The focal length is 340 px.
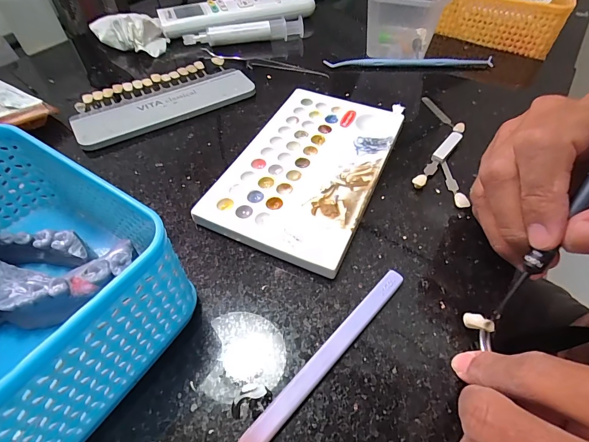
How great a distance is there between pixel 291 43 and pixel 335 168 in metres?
0.223

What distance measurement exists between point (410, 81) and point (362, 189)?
6.56 inches

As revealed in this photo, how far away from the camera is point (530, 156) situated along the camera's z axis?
135 mm

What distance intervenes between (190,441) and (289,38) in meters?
0.374

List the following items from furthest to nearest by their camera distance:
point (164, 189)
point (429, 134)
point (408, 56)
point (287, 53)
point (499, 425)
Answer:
point (287, 53) → point (408, 56) → point (429, 134) → point (164, 189) → point (499, 425)

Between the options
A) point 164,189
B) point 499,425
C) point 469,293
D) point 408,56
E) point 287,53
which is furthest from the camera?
point 287,53

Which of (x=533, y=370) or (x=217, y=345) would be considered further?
(x=217, y=345)

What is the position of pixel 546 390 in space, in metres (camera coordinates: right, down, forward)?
(0.081, 0.054, 0.109)

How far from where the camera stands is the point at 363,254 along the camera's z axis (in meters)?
0.200

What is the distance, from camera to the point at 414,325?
0.566 ft

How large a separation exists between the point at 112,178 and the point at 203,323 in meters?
0.133

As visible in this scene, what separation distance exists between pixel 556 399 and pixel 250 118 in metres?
0.258

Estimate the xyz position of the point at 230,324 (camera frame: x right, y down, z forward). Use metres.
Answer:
(-0.032, 0.052, 0.174)

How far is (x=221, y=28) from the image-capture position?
1.186 feet

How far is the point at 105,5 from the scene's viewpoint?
1.413 feet

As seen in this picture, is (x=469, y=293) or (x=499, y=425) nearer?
(x=499, y=425)

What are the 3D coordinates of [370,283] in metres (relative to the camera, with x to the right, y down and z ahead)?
(0.042, 0.034, 0.188)

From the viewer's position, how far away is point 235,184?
221 mm

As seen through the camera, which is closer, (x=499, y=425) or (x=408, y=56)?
(x=499, y=425)

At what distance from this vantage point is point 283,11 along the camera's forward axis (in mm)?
390

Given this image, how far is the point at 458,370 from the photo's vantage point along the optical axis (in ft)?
0.511

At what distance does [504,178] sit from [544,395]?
8.6 centimetres

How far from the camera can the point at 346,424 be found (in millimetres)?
146
